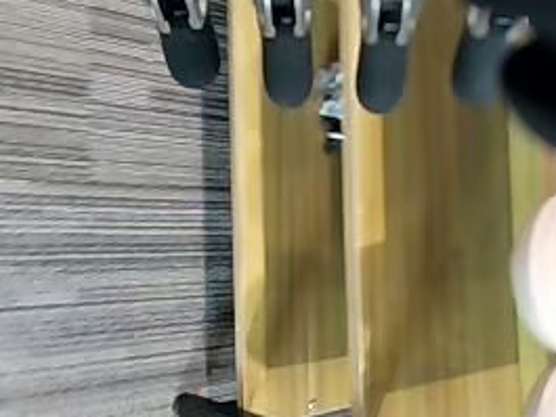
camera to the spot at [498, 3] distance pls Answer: Close to 2.4 in.
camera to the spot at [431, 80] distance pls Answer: Close to 21.5 in.
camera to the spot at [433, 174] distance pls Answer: Close to 21.4 in.
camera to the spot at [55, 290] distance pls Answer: Close to 25.8 in.
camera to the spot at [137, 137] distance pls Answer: Close to 27.8 in.
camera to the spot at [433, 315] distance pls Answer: Close to 20.9 in.
